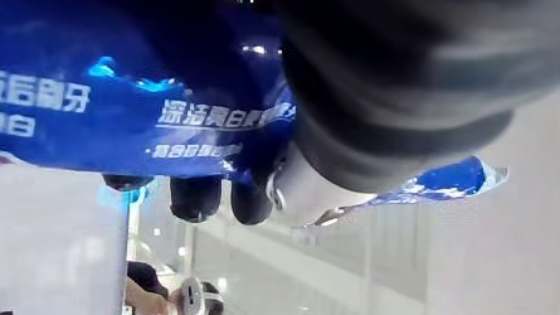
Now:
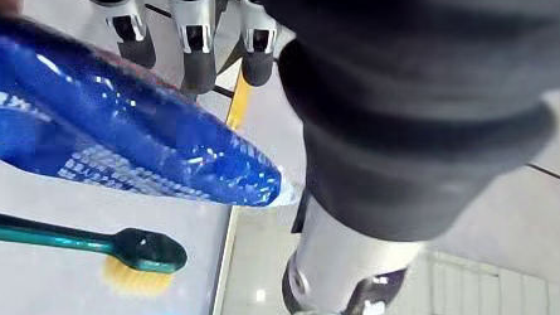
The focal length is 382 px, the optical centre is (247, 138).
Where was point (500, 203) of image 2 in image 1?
hidden
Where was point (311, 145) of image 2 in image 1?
on the gripper
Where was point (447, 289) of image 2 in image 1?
hidden
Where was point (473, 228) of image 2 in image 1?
hidden
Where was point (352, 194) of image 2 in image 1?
on the gripper
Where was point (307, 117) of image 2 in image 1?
on the gripper
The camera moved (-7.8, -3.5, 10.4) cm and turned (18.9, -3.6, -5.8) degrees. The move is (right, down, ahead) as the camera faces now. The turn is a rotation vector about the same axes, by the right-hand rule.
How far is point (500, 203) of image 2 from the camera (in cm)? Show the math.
Match in image 1: hidden, so can't triangulate
Depth ≈ 55.2 cm
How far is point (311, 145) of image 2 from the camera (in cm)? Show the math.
Match in image 1: it moves with the camera, so can't triangulate
Depth ≈ 8.9 cm
